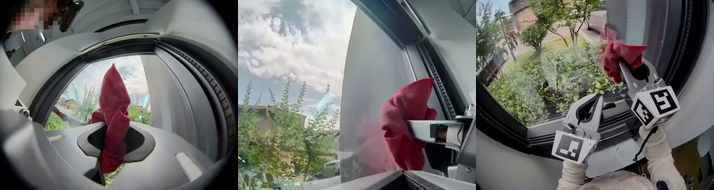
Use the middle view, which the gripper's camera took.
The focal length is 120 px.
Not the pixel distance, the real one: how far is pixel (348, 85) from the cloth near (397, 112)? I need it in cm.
100.6 centimeters
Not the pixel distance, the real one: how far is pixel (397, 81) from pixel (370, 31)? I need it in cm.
93.1 centimeters
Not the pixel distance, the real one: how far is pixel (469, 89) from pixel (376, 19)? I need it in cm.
48.1 centimeters
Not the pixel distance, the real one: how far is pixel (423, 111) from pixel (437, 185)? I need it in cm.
13.9 centimeters
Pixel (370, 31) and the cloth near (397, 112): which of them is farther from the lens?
pixel (370, 31)
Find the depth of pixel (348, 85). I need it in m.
1.174 meters
